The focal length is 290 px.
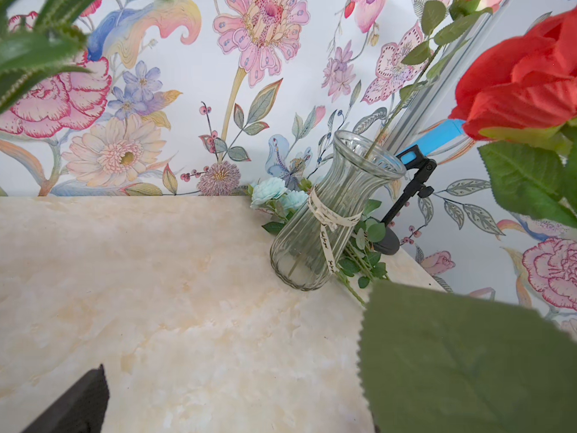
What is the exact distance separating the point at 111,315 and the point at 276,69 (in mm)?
407

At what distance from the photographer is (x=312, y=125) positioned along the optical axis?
0.599 meters

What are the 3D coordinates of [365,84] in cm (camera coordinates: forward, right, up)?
(61.8, 14.7, 24.6)

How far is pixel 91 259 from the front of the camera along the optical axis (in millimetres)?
322

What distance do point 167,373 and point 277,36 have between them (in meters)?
0.442

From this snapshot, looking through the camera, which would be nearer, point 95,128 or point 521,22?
point 95,128

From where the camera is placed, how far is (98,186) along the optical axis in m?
0.399

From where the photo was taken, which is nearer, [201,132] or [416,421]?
[416,421]

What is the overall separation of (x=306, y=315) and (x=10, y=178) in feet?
1.437

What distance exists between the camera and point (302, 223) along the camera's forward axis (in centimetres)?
42.3

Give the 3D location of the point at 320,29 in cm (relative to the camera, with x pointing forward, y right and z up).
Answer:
(47.4, 4.4, 27.4)

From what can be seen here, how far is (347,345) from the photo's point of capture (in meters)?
0.423

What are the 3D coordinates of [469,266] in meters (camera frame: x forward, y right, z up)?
(0.722, 0.390, -0.106)

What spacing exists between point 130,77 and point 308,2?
0.896 ft

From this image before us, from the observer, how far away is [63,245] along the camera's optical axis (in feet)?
1.035

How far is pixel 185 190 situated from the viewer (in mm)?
505

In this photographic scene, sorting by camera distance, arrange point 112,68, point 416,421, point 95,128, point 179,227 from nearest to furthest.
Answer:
point 416,421, point 112,68, point 95,128, point 179,227

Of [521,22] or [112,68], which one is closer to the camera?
[112,68]

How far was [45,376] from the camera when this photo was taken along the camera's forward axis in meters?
0.220

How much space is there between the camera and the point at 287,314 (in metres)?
0.410

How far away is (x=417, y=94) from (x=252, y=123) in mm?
454

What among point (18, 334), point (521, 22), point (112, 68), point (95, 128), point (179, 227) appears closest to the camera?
point (18, 334)

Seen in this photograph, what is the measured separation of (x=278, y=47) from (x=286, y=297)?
1.157 ft
